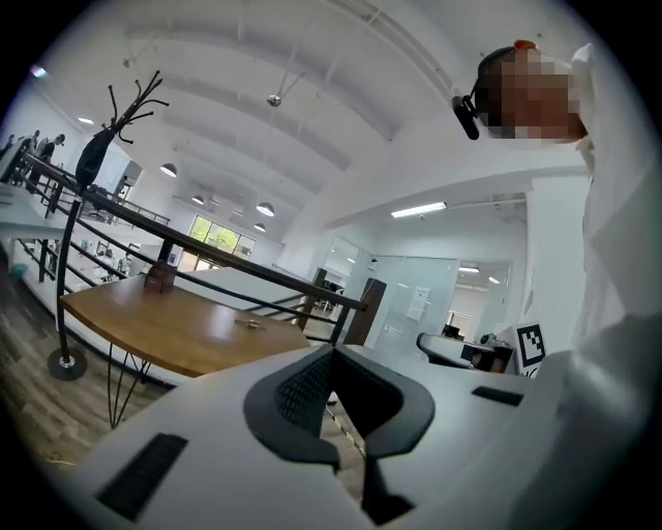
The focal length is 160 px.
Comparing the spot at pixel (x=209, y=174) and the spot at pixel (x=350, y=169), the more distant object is the spot at pixel (x=209, y=174).
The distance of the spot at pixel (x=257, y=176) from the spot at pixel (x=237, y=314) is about 5.45 meters.
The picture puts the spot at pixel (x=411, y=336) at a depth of 2.88 meters.
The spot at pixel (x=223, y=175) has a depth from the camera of 4.77 meters.
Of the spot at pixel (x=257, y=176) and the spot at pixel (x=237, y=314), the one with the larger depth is the spot at pixel (x=257, y=176).
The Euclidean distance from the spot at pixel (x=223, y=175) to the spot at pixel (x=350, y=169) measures 4.94 meters.
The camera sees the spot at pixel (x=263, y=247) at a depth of 7.30 meters.
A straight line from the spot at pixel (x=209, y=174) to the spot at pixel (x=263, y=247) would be 4.04 meters long.
